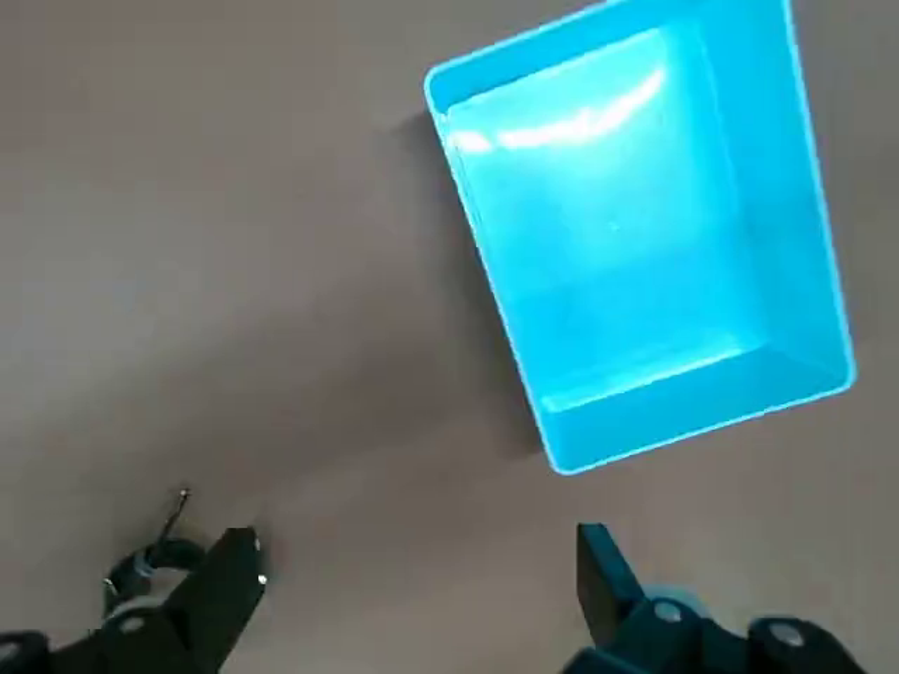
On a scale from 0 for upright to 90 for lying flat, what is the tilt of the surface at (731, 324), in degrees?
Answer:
Approx. 89°
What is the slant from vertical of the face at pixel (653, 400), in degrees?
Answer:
Approx. 6°
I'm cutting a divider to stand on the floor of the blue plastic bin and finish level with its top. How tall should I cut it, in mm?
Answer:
Approx. 92 mm
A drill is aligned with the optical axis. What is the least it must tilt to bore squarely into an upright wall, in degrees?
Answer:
Approx. 75°
